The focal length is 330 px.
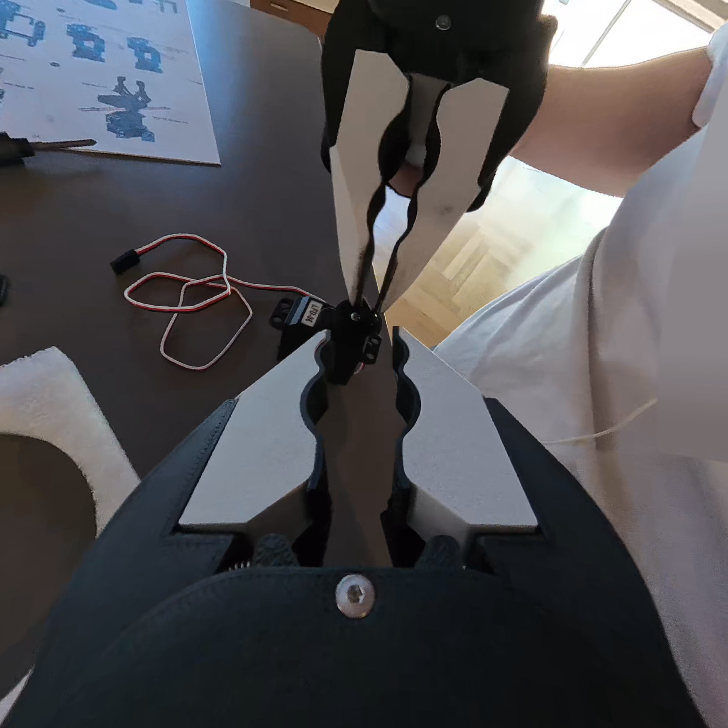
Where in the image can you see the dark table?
(96, 223)

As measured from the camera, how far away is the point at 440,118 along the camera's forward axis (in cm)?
13.3

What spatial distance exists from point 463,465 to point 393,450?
112 millimetres

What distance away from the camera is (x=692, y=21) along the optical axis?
2.99m

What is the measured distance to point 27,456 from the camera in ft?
0.44

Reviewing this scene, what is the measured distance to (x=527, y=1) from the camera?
130 millimetres

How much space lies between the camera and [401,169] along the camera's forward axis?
0.18m

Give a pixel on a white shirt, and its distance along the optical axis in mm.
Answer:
(614,353), 164 mm

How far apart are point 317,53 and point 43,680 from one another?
528 mm

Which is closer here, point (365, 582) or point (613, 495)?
point (365, 582)

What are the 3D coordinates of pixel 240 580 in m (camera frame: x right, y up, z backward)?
(-0.019, -0.034, -0.052)

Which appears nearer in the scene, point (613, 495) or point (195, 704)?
point (195, 704)

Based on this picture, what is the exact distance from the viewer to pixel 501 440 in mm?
81

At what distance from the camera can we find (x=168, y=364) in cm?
16.8

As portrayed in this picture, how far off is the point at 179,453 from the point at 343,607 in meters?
0.05

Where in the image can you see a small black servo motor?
[341, 359]

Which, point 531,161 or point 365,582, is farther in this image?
point 531,161

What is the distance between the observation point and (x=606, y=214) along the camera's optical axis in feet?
9.90

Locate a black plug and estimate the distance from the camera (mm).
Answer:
[122, 261], 180 mm

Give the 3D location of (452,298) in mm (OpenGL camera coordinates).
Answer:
(491, 360, -1854)

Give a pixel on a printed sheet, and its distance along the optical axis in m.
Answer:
(96, 72), 0.254 m

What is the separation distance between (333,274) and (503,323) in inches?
4.92
